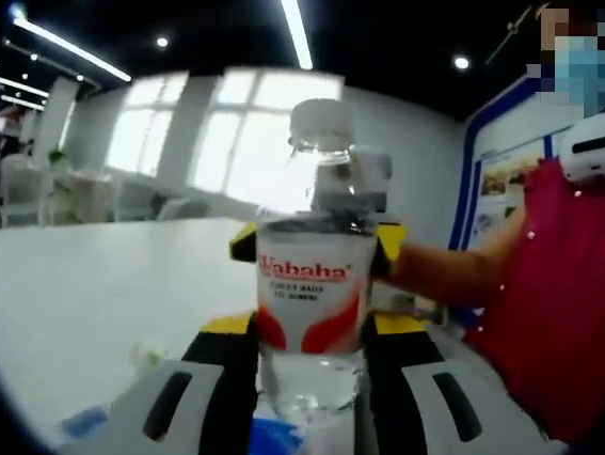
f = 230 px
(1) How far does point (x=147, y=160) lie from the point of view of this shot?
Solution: 2.77 m
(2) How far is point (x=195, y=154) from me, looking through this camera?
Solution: 2.66 m
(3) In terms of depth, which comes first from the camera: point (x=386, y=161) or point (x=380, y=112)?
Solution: Point (x=386, y=161)
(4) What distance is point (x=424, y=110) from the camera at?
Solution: 2.20 m
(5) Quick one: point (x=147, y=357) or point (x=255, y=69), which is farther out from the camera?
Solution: Point (x=255, y=69)
